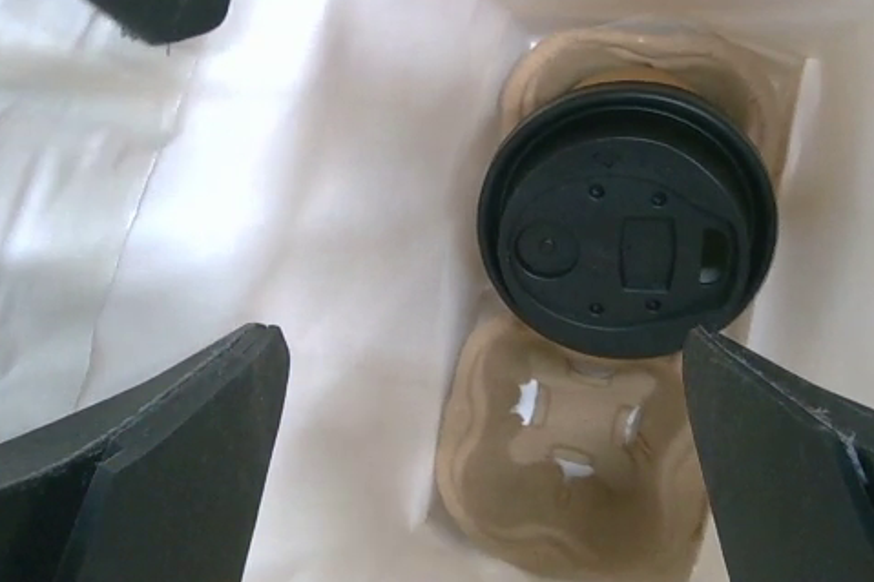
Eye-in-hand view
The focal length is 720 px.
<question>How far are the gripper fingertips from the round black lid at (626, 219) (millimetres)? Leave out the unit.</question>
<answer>77</answer>
